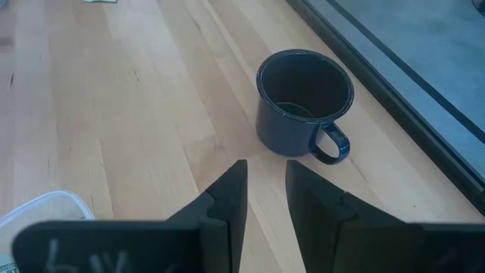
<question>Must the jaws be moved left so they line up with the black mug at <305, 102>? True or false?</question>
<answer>false</answer>
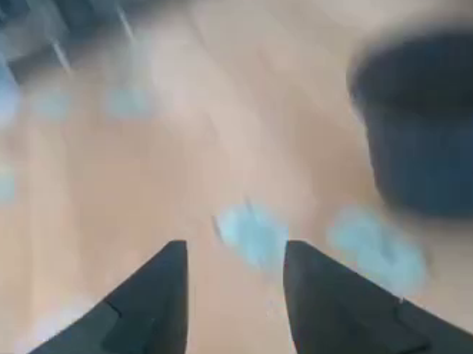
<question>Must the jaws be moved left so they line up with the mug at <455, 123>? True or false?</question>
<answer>false</answer>
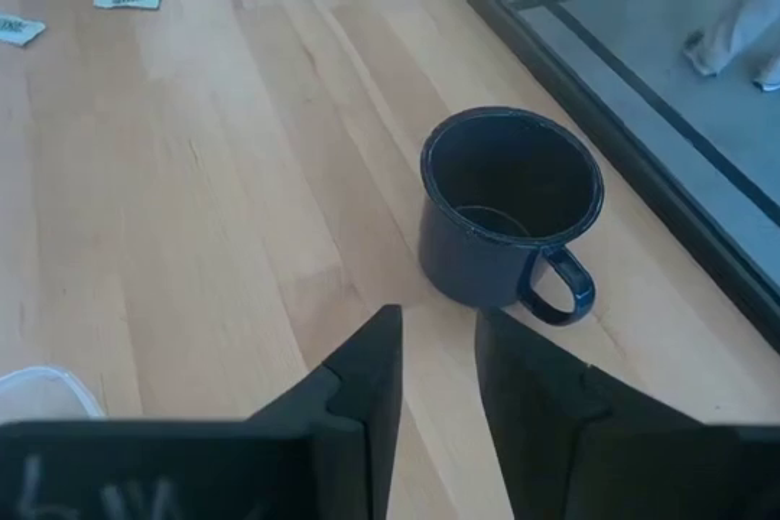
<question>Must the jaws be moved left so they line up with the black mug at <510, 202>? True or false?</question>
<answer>false</answer>
